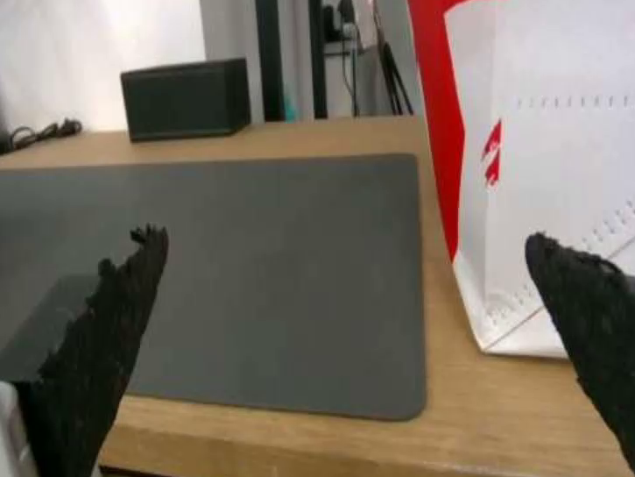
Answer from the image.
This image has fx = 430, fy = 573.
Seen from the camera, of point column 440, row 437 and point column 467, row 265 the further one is point column 467, row 265.
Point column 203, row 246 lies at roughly 37.0 cm from the camera.
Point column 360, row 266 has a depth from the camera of 31.7 cm.
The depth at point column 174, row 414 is 21.1 cm.
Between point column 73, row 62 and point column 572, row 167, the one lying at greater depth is point column 73, row 62.
